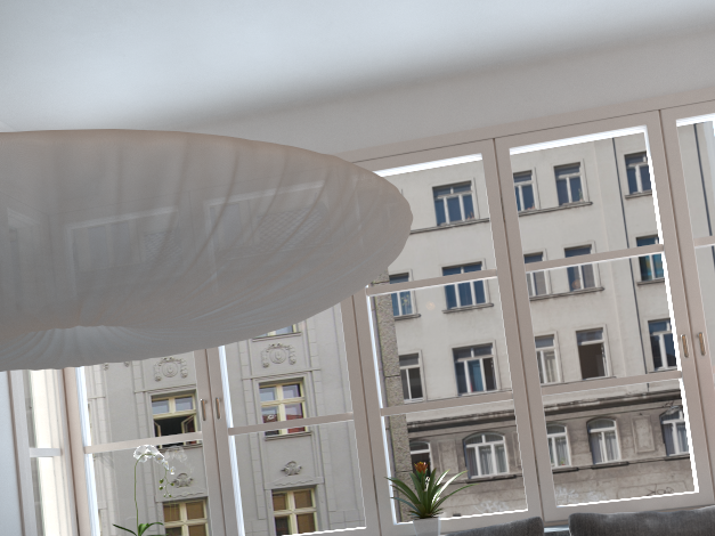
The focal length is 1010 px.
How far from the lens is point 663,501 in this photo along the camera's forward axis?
13.3 ft

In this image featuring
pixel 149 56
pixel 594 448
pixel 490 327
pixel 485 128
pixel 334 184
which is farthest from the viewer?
pixel 490 327

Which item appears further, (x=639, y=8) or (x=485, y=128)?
(x=485, y=128)

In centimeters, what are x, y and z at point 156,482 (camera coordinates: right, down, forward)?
(-1273, 1356, 6261)

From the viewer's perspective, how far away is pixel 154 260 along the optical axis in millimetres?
1648

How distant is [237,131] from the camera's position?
4.66 metres

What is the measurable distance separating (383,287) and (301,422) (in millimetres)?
688

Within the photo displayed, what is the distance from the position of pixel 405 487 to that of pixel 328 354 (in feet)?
189

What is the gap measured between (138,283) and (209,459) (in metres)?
2.83

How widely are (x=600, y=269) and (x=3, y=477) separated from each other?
55687 millimetres

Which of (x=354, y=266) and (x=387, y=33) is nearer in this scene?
(x=354, y=266)

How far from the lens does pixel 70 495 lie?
174 inches

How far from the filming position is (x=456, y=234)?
61.1 metres

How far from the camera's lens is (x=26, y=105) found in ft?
14.1

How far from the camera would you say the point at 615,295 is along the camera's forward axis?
56959mm

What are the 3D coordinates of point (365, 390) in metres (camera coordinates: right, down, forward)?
(0.03, 0.53, 4.33)

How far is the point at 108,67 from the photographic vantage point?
159 inches

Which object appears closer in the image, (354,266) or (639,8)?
(354,266)

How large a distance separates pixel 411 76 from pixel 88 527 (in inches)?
96.7

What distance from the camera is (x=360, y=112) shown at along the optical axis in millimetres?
4571

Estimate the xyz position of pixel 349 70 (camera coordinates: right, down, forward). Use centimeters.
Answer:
(-3, -82, 435)

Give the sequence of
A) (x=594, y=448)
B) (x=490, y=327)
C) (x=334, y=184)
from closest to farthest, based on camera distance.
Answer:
1. (x=334, y=184)
2. (x=594, y=448)
3. (x=490, y=327)

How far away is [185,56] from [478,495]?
2215 inches
